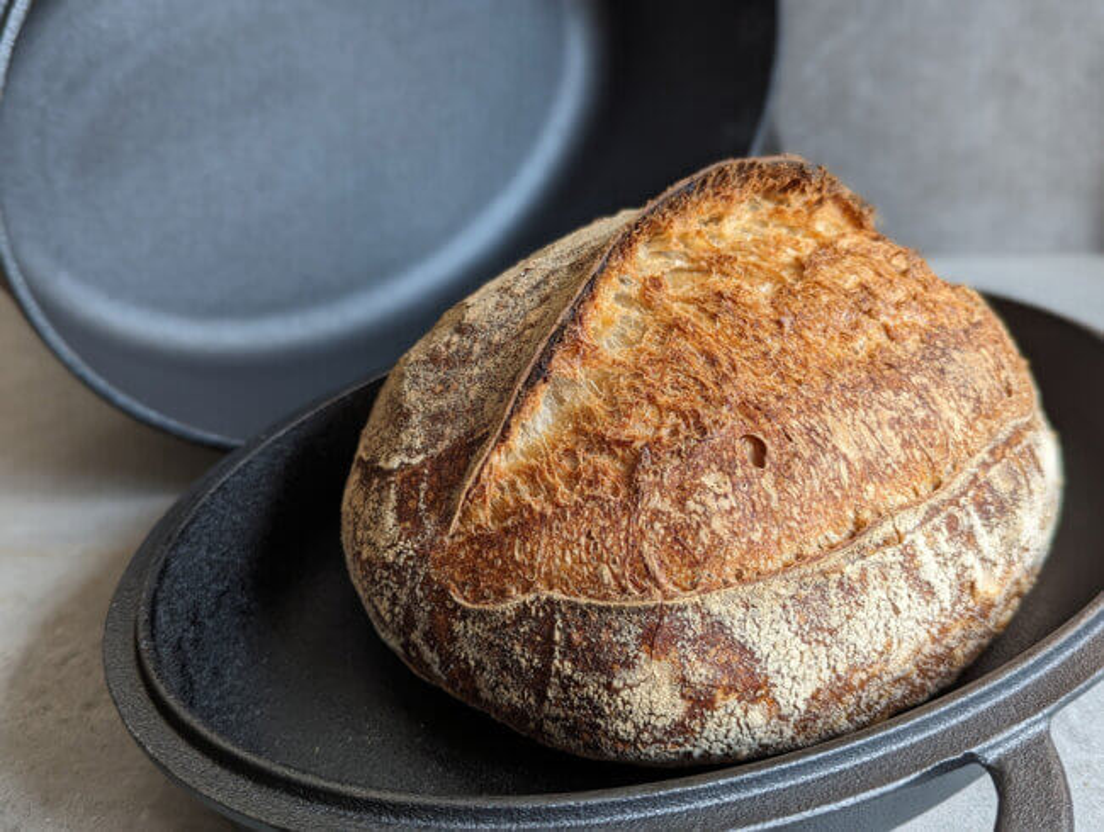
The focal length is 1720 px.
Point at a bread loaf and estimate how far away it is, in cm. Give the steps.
Position in the image: (705, 477)
Edges: (349, 554), (1042, 411)
Size in the image = sqrt((1042 - 349)^2 + (554 - 411)^2) = 708 px
Physical size: about 21.0 cm
Distance = focal length * physical size / size in the image = 1720 * 21.0 / 708 = 51.0 cm
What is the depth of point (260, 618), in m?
0.588
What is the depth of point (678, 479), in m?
0.497
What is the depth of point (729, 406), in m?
0.505
